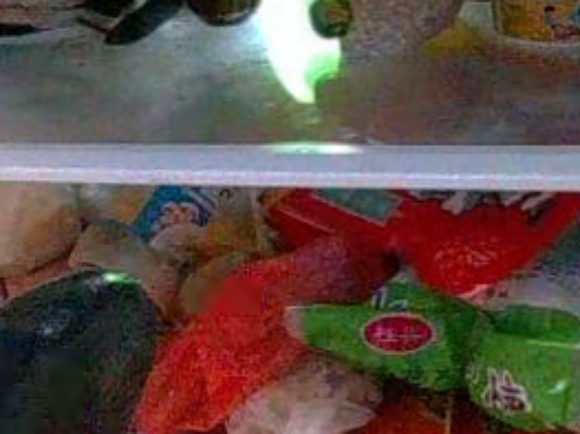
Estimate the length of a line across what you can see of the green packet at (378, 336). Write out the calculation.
True span ≈ 5.8 cm
Opposite edges: (367, 369), (400, 278)
Span in the image = √((400 − 367)² + (369 − 278)²) = 97 px
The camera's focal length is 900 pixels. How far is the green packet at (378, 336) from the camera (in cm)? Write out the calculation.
Depth = focal length × true span / span in the image = 900 × 5.8 / 97 = 53.8 cm
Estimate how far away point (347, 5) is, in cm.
58.9
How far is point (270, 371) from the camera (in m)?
0.52
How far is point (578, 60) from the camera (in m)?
0.55
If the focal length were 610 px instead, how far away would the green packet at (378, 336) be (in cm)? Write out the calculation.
Depth = focal length × true span / span in the image = 610 × 5.8 / 97 = 36.5 cm
